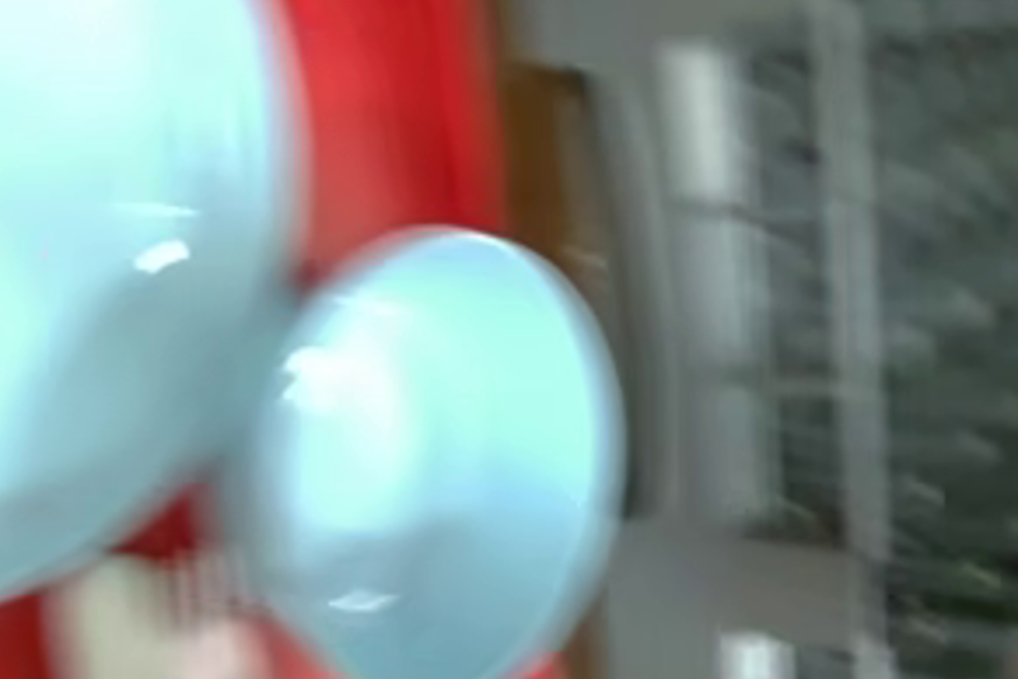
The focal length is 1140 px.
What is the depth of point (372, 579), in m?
0.323
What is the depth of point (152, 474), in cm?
25.0
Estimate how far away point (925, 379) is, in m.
0.533
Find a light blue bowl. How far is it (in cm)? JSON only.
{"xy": [421, 477], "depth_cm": 33.3}
